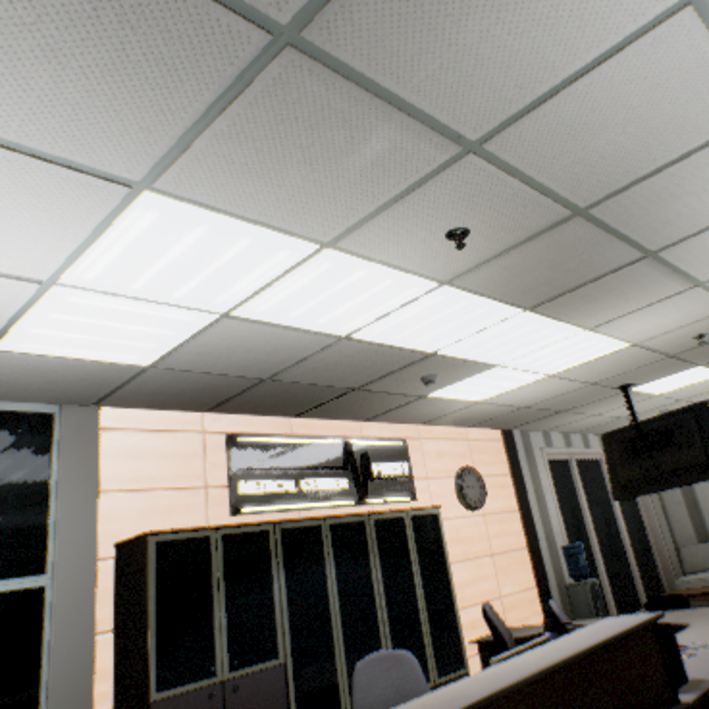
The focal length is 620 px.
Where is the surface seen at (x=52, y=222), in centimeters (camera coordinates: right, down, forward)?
(-130, -59, 280)

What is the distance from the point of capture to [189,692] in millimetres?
4574

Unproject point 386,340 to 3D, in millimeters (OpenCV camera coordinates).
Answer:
(269, -129, 4801)

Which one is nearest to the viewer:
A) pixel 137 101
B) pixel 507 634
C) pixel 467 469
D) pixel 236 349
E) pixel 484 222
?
pixel 137 101

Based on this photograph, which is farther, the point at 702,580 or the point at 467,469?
the point at 702,580

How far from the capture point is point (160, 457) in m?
5.58

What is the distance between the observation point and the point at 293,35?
1.97 meters

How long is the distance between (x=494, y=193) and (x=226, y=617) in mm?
3735

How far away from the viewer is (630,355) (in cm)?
632

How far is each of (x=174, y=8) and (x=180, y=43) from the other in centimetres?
13

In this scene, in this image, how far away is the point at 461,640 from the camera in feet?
21.2

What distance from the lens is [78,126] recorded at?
7.39 feet

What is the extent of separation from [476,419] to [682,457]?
8.32 feet

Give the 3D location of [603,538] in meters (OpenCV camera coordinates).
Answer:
(4.35, 3.14, 10.55)

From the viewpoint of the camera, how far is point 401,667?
404cm

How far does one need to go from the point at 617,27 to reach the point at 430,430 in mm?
6430

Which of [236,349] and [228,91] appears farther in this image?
[236,349]

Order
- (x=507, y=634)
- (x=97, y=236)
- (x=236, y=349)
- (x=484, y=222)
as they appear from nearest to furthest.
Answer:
(x=97, y=236) → (x=484, y=222) → (x=236, y=349) → (x=507, y=634)

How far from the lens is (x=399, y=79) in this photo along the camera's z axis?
2.19 metres

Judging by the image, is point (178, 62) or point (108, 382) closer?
point (178, 62)

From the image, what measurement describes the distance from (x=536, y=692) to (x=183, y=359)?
3127 millimetres

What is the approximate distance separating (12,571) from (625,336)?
5265mm

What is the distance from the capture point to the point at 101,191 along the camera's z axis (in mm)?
2626
